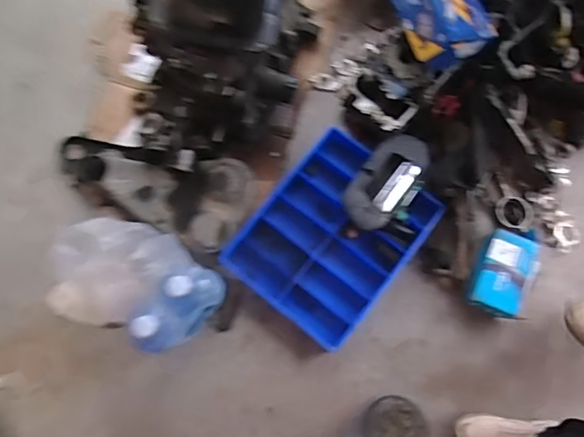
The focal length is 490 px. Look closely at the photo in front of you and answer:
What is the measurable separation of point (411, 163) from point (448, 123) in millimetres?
146

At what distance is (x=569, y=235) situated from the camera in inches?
48.67

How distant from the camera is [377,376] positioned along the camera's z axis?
1.126 metres

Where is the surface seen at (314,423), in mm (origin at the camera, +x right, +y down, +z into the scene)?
(52, 466, 1112)

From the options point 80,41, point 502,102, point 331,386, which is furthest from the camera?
point 80,41

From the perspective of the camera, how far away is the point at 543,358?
118.3 cm

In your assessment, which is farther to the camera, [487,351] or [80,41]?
[80,41]

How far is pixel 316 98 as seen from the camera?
52.60 inches

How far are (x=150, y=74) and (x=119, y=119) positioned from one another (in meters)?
0.160

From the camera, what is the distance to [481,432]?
1.085m

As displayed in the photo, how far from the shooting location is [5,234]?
124.2 centimetres

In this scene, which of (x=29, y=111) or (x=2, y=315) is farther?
(x=29, y=111)

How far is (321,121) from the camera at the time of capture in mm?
1327

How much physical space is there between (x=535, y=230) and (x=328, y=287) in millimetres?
536

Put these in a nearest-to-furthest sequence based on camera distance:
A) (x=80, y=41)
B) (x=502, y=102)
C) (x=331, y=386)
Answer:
(x=331, y=386), (x=502, y=102), (x=80, y=41)

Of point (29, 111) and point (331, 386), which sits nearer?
point (331, 386)

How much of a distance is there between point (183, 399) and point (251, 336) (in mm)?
209

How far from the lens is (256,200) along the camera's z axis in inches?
47.76

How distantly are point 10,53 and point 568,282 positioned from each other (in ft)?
5.071

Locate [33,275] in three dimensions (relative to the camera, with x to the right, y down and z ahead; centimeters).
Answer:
(-67.4, 14.8, 125.7)

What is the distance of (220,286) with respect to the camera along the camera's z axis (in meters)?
1.135

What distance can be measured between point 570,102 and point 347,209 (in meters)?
0.645

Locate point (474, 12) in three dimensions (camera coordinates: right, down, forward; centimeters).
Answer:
(42.9, -48.5, 115.6)
